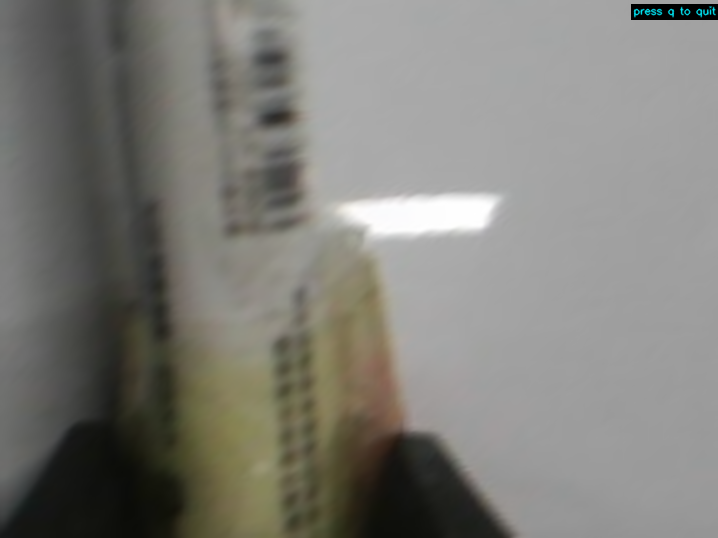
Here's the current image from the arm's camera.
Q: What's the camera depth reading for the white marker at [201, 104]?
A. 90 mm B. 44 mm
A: A. 90 mm
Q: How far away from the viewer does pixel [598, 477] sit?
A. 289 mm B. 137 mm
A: B. 137 mm
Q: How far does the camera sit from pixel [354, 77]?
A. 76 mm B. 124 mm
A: B. 124 mm
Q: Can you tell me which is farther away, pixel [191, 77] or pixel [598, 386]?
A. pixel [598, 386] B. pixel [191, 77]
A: A. pixel [598, 386]
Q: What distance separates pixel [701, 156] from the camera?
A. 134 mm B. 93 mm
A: A. 134 mm
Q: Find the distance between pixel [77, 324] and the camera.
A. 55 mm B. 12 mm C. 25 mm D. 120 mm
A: D. 120 mm
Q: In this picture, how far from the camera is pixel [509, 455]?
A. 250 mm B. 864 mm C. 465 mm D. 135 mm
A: D. 135 mm
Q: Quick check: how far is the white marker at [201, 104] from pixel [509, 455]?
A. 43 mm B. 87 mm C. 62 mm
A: C. 62 mm
